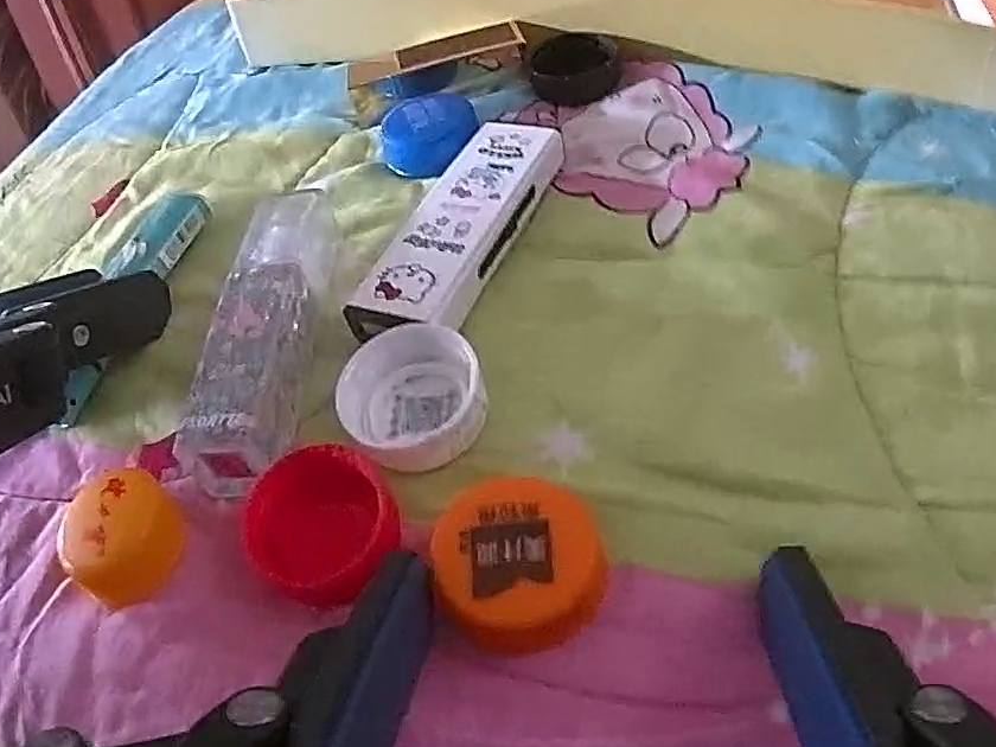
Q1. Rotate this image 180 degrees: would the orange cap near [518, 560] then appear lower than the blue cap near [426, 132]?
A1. No.

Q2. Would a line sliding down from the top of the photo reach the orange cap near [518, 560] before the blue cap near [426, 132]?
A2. No.

